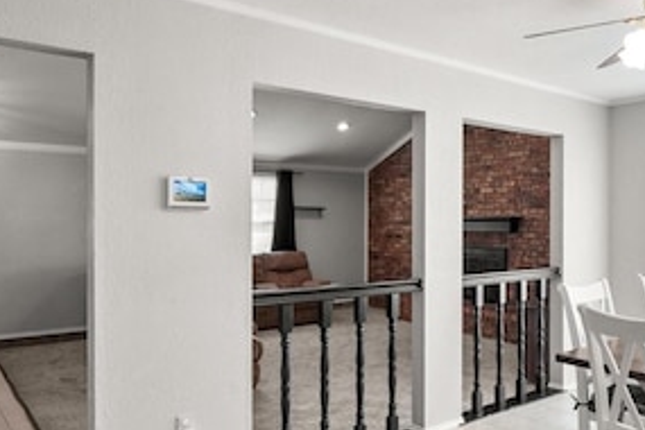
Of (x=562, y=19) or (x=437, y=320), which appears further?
(x=437, y=320)

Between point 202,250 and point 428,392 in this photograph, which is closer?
point 202,250

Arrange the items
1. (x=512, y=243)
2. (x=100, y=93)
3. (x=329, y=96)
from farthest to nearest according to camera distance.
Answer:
(x=512, y=243), (x=329, y=96), (x=100, y=93)

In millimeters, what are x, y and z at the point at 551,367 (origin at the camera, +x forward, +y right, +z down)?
(4726, 1937, 1283)

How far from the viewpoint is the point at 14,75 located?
5172 millimetres

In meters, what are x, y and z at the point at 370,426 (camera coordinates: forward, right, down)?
(4.00, 0.35, 1.44)

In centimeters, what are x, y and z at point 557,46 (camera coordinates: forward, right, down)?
(342, 142, -101)

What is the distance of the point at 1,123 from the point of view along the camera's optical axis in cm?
662

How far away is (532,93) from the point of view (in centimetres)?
434

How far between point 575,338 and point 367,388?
2.21 m

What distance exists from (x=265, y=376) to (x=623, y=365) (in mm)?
3645

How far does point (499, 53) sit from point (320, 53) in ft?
3.82

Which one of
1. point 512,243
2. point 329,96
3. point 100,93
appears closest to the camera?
point 100,93

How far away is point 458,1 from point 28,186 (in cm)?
617

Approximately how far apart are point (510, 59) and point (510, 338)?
145 inches

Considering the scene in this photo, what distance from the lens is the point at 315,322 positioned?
26.7ft

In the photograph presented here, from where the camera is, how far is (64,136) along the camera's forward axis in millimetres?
7193

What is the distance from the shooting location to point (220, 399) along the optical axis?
2.97m

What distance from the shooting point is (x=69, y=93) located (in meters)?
5.63

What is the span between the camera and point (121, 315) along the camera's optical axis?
2732 mm

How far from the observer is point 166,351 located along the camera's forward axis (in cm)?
283

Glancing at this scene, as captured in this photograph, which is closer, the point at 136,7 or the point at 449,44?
the point at 136,7

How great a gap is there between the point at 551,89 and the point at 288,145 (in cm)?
399
